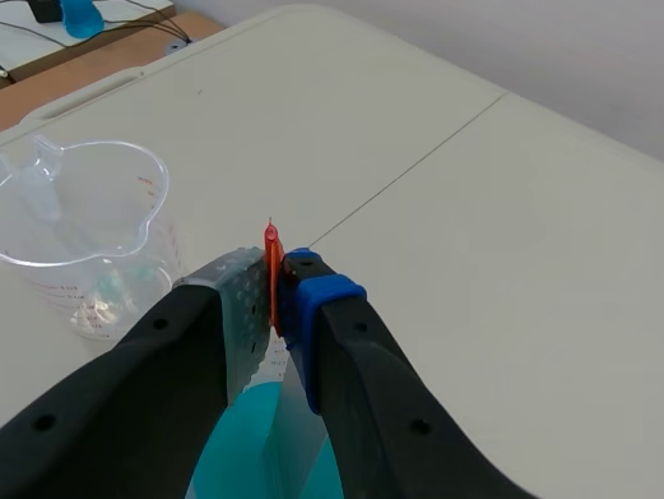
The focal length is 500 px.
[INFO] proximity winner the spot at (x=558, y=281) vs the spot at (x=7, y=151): spot at (x=558, y=281)
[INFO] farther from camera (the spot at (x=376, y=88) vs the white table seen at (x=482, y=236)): spot at (x=376, y=88)
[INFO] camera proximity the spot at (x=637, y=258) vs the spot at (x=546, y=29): spot at (x=637, y=258)
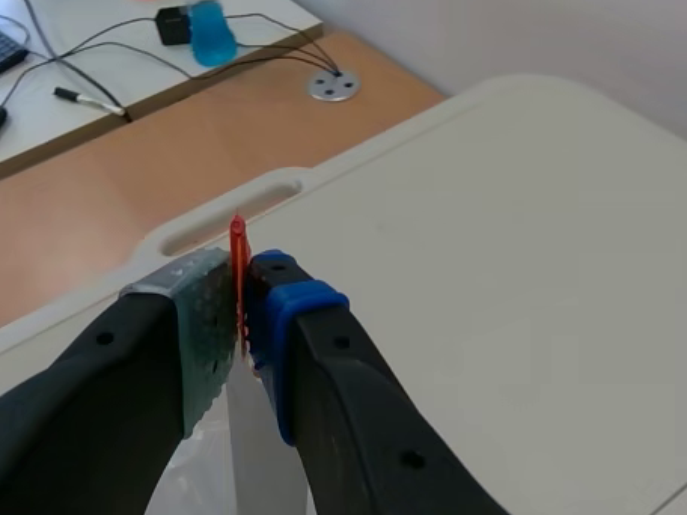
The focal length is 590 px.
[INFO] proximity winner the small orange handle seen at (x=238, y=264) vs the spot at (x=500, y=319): small orange handle seen at (x=238, y=264)
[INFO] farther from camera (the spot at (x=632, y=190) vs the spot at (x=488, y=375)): spot at (x=632, y=190)
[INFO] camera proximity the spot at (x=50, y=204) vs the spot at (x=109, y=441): spot at (x=109, y=441)
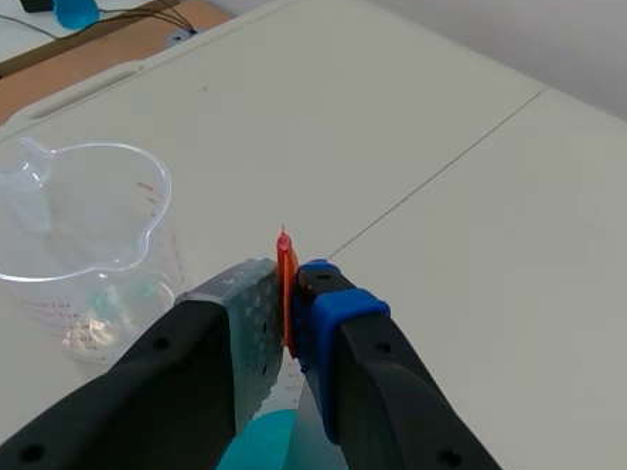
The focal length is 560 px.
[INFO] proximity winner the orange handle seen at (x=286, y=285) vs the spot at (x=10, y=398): orange handle seen at (x=286, y=285)
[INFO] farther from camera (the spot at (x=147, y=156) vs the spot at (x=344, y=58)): spot at (x=344, y=58)
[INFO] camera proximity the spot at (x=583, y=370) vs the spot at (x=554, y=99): spot at (x=583, y=370)
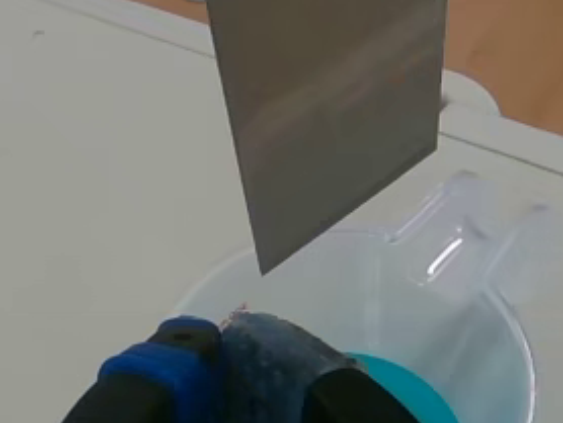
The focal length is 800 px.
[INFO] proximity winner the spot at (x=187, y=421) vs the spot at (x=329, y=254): spot at (x=187, y=421)
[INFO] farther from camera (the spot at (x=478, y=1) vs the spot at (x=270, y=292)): spot at (x=478, y=1)
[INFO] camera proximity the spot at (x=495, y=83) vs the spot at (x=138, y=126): spot at (x=138, y=126)
